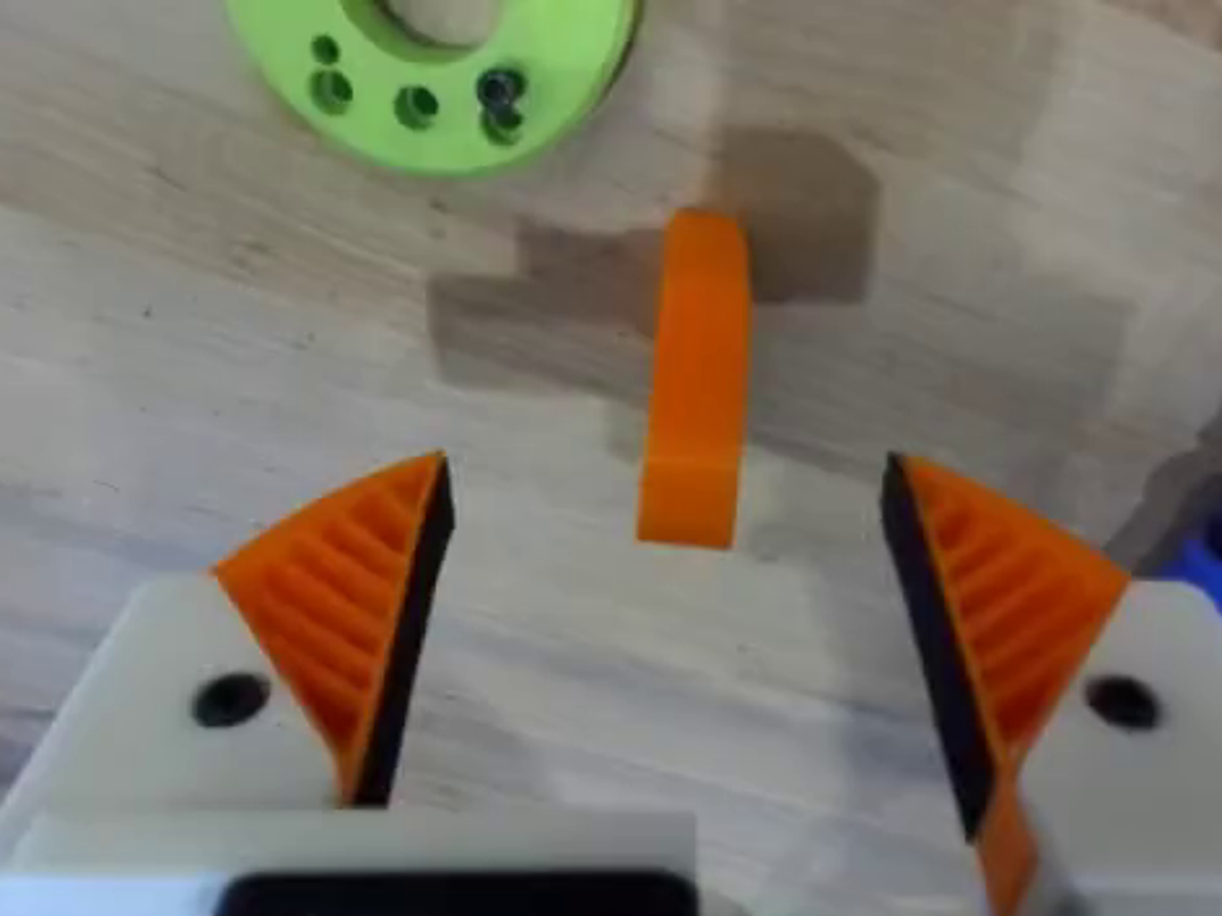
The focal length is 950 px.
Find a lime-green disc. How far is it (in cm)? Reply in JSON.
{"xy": [385, 89], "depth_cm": 20.8}
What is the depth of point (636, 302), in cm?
25.5
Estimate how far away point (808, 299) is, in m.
0.253
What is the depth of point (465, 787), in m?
0.367
